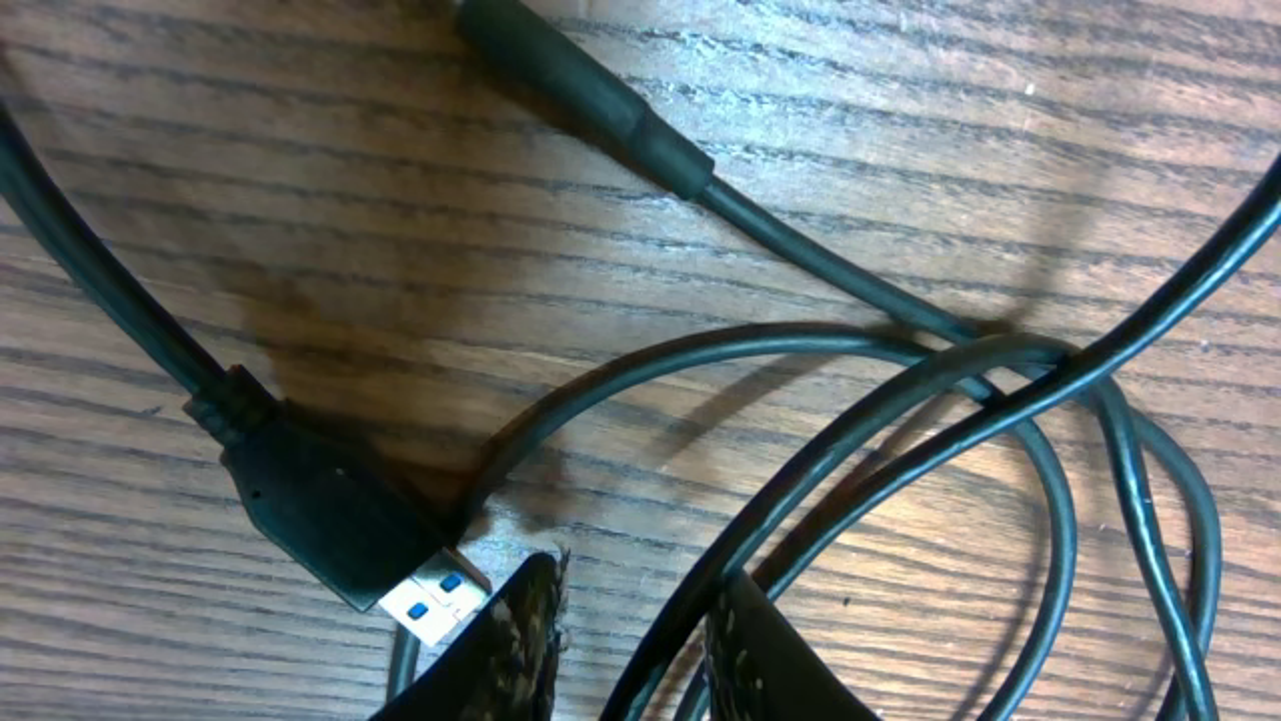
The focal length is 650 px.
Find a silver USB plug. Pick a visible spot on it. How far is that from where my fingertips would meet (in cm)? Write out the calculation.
Where the fingertips would meet: at (636, 592), depth: about 9.5 cm
Silver USB plug: at (447, 589), depth: about 9.5 cm
Forward = object depth - fingertip depth = 9.5 - 9.5 = 0.0 cm
Right of the fingertips: about -2.8 cm
Down from the fingertips: about 0.0 cm
Distance = sqrt(forward^2 + right^2 + down^2) = sqrt(0.0^2 + (-2.8)^2 + 0.0^2) = 2.8 cm
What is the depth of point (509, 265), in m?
0.090
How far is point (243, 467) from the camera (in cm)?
8.6
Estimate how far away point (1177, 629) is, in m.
0.123
